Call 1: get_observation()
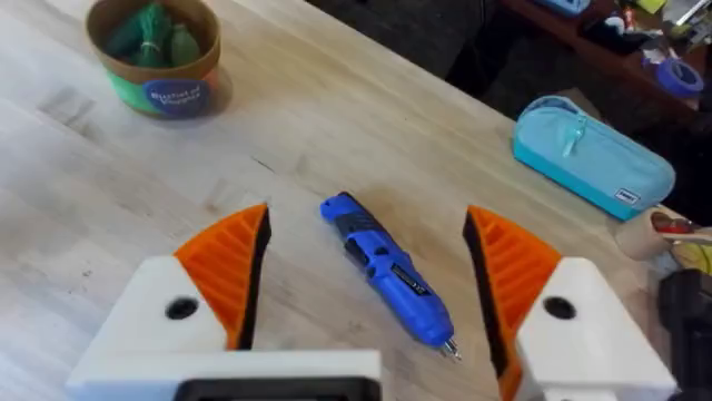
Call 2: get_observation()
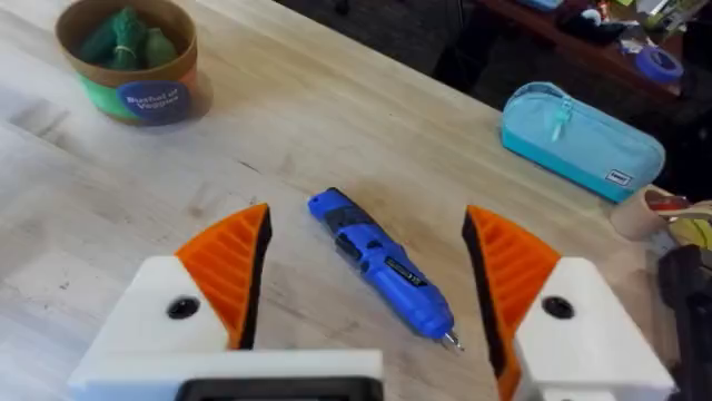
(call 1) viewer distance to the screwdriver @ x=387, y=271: 0.43 meters
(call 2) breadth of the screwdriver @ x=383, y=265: 0.05 meters
